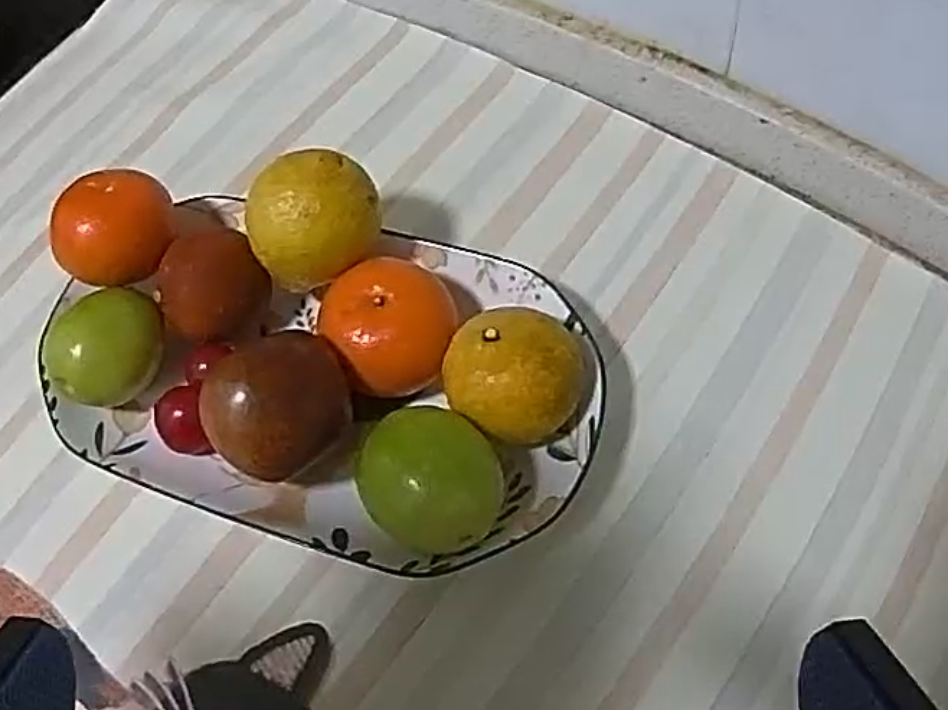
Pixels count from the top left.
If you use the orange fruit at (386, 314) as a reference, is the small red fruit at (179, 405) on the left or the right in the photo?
Left
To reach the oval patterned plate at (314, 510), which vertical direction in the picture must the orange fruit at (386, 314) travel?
Down
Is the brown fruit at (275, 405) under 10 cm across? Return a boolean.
True
